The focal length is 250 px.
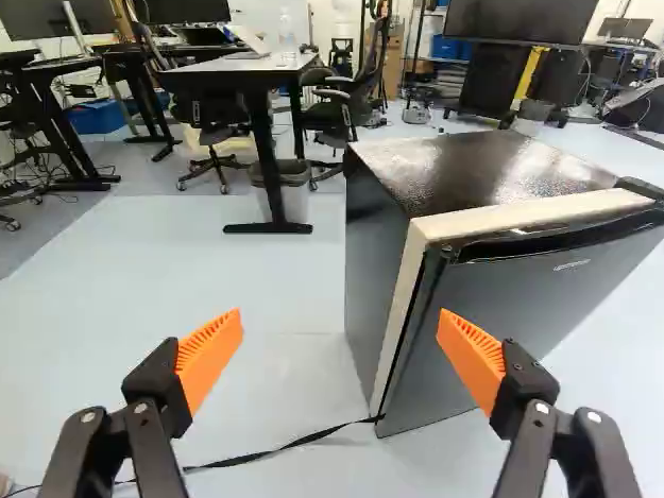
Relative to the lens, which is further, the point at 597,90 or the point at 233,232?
the point at 597,90

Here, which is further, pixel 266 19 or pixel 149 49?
pixel 266 19

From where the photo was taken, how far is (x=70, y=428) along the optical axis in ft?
0.304

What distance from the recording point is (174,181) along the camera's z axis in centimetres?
230.3

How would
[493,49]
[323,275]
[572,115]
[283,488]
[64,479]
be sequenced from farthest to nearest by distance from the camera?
[572,115]
[493,49]
[323,275]
[283,488]
[64,479]

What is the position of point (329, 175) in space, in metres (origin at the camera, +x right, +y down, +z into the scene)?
(-0.015, -0.619, 2.177)

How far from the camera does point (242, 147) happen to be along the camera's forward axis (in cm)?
270.8

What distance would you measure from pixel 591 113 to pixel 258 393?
593.8 centimetres

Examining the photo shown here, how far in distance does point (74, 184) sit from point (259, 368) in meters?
2.512

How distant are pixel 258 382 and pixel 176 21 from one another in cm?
215.6

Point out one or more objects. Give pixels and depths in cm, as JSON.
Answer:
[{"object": "mini fridge", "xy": [372, 269], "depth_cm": 56.4}, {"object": "floor", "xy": [278, 385], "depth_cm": 93.0}]

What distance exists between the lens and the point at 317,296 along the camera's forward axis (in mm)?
1244

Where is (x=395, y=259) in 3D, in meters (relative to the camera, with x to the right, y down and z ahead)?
(0.111, 0.019, 0.435)

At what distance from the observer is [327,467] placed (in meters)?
0.741

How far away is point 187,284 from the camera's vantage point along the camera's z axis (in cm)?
133.6

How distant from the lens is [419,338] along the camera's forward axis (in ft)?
1.343

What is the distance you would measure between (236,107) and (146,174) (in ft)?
4.337

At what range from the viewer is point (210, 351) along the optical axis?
14.1 centimetres
